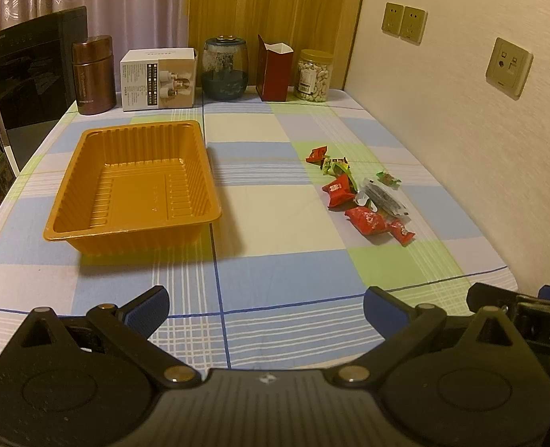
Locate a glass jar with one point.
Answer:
(225, 70)

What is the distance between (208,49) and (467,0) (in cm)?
62.1

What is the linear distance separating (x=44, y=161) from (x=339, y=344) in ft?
2.027

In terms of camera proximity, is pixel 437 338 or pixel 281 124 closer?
pixel 437 338

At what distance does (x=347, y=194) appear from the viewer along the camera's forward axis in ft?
1.454

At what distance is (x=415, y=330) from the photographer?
0.254 feet

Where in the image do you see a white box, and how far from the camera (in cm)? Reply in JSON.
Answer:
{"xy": [157, 80], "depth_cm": 61.4}

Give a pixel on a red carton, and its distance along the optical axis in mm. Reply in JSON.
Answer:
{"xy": [274, 70], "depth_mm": 694}

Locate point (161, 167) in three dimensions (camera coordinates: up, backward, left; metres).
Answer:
(0.099, -0.491, 0.200)

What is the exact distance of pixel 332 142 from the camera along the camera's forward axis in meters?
0.625

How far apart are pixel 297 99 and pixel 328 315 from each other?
0.658m

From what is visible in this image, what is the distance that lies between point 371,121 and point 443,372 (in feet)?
2.631

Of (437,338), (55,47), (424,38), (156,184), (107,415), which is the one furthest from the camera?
(55,47)

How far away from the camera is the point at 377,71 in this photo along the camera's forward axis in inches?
28.65

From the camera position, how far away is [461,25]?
1.336ft

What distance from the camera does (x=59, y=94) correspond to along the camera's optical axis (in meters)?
0.719

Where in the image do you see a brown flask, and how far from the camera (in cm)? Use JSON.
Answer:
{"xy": [92, 76], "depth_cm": 56.5}

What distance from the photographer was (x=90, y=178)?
408 millimetres

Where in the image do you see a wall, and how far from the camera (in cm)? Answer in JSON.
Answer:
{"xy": [494, 163], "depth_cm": 42.2}

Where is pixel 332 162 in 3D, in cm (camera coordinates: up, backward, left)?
(11.0, -52.7, -10.5)

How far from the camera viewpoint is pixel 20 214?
13.96 inches

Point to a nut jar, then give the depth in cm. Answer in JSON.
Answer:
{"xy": [314, 76], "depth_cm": 74.6}

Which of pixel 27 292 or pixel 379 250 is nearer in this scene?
pixel 27 292
